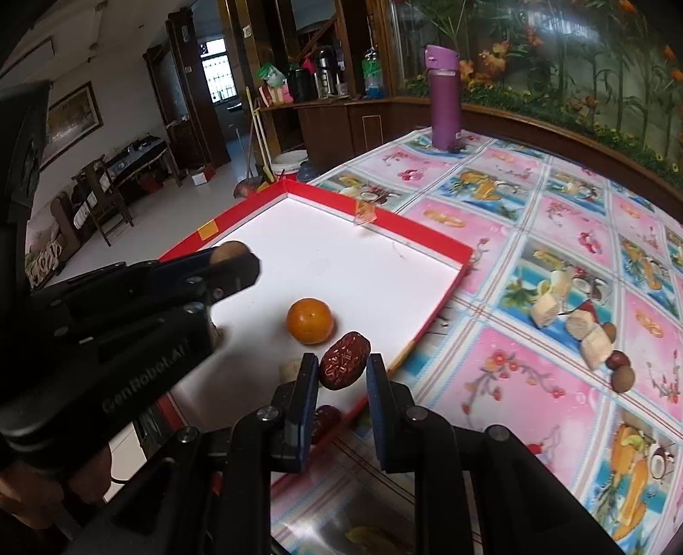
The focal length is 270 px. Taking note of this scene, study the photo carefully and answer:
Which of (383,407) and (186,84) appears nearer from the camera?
(383,407)

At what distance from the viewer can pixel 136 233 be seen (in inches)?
88.42

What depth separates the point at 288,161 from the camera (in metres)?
1.806

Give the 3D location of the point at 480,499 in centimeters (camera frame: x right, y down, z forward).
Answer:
(3.7, 5.7, 4.6)

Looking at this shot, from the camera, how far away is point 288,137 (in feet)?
6.438

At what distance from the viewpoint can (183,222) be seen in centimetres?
212.5

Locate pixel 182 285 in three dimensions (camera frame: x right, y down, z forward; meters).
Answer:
(-0.063, 0.002, 0.096)

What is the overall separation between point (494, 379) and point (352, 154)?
1534mm

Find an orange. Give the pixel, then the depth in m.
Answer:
(310, 321), 0.180 m

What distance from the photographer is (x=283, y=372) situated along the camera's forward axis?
0.556 ft

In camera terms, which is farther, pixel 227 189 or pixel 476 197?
pixel 227 189

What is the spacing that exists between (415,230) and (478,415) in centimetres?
17.2

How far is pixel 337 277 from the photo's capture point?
24.3cm

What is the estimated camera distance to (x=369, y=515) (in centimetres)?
10.9

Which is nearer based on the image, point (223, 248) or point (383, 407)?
point (383, 407)

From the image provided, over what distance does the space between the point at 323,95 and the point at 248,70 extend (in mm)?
722

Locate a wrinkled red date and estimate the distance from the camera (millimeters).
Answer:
[344,360], 112 millimeters

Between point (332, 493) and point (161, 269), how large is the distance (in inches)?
6.19

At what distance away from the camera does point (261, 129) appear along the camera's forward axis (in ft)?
5.987
